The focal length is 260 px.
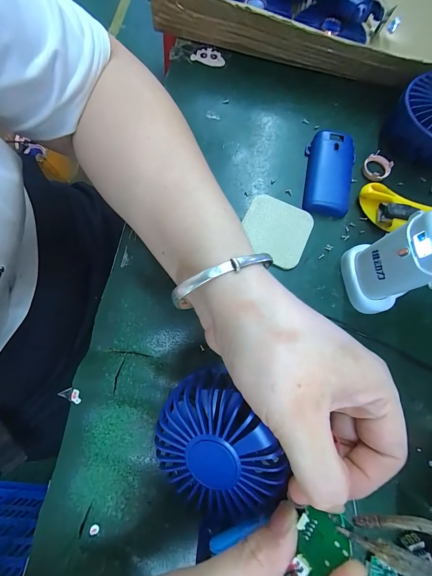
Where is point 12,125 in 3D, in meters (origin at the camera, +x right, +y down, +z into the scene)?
(-0.149, -0.119, 0.190)

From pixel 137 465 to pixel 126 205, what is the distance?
19.8 centimetres

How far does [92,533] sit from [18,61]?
0.307 metres

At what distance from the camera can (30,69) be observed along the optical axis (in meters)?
0.156

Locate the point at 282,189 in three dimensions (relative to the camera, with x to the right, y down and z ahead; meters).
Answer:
(0.069, -0.102, 0.270)

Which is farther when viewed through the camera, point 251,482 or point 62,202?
point 62,202

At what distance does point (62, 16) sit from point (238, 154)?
0.167 meters

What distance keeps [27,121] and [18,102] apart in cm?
1.8

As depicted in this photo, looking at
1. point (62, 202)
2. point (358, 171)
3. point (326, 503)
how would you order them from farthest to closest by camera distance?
1. point (62, 202)
2. point (358, 171)
3. point (326, 503)

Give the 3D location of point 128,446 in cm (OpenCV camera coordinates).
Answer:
(-6.8, 12.4, 20.2)

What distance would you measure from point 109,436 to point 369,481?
0.177m

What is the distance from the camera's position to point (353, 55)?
26.9 cm

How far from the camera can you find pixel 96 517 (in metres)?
0.187

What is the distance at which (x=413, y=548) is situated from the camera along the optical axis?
0.184 m

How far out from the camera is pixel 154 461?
202mm

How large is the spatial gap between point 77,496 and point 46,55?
298 millimetres

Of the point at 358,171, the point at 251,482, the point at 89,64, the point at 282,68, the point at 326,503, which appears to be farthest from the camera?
the point at 282,68

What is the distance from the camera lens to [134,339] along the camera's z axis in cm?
22.1

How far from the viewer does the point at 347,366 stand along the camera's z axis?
0.385 ft

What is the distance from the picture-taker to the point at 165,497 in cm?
19.4

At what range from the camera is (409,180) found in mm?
274

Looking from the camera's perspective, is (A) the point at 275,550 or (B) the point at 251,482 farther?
(B) the point at 251,482

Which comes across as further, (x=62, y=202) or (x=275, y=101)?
(x=62, y=202)
